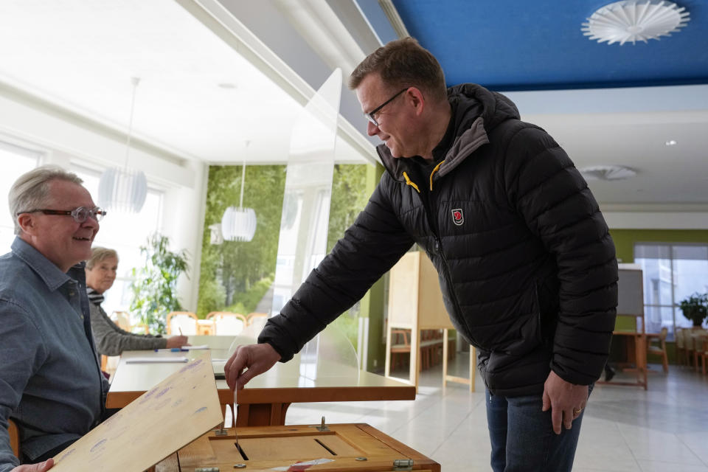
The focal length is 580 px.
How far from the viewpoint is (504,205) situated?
1.22m

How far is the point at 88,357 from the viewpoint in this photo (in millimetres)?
1592

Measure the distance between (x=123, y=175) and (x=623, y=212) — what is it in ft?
34.3

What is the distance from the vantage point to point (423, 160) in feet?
4.59

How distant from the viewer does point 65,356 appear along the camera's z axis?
1.43m

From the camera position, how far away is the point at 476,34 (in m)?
5.42

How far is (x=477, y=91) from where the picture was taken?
1382 mm

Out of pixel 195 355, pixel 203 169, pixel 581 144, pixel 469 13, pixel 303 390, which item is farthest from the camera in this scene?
pixel 203 169

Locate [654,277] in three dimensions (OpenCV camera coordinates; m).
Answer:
(6.53, 0.91, 12.70)

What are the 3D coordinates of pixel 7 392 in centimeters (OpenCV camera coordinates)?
(-71, 32, 119)

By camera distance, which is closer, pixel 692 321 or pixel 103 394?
pixel 103 394

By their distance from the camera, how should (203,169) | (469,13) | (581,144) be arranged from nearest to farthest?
(469,13) → (581,144) → (203,169)

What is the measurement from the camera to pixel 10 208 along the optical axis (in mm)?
1622

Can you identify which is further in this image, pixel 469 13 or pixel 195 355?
pixel 469 13

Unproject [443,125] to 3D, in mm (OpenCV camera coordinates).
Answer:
(205, -253, 1340)

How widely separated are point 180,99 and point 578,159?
5.59 metres

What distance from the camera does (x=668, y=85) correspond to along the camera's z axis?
648 cm

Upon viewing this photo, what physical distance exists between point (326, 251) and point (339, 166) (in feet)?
2.92

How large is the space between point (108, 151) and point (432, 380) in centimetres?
503

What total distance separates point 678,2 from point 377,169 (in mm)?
4449

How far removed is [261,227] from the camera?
9.27 m

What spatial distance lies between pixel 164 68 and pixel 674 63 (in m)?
5.06

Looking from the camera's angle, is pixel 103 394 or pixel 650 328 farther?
pixel 650 328
